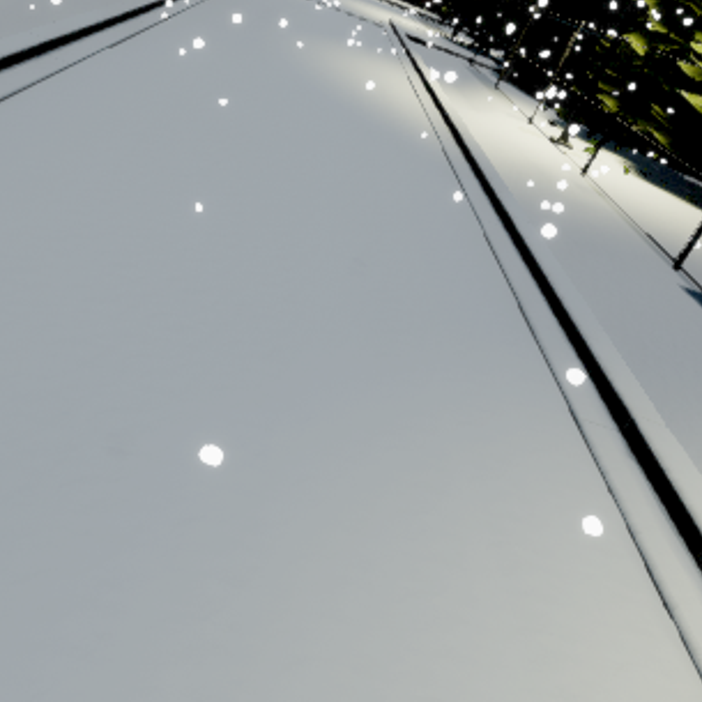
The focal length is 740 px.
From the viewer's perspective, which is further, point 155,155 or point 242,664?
point 155,155

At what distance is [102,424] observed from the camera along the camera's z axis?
4383 mm

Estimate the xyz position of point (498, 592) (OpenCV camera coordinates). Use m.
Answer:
(0.83, 1.37, 4.72)

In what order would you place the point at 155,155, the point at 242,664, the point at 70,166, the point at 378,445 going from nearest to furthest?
the point at 242,664 < the point at 378,445 < the point at 70,166 < the point at 155,155

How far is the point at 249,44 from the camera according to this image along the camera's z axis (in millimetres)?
16804

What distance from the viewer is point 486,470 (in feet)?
18.9

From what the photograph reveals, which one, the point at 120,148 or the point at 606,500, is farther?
the point at 120,148

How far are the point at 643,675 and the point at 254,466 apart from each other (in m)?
2.47

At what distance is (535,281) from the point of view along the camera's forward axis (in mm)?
9685

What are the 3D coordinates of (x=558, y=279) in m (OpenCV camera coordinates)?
(2.50, -0.94, 9.38)

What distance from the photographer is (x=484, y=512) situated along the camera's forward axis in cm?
532

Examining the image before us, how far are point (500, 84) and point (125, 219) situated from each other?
25607mm

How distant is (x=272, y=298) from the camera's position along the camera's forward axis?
6.61 metres

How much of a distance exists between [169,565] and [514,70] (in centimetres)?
3036

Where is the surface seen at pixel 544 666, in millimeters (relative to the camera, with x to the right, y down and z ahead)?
(1008, 1653, 4426)

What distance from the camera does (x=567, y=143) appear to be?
68.1ft

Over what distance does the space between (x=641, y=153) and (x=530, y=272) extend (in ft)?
60.6

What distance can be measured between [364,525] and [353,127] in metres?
10.3

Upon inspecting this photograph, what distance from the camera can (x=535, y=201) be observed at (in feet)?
47.5

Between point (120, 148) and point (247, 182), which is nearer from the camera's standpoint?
point (120, 148)

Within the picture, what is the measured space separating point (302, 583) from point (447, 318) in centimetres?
421

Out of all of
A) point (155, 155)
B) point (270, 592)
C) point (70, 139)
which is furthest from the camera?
point (155, 155)

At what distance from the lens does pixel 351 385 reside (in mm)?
5949
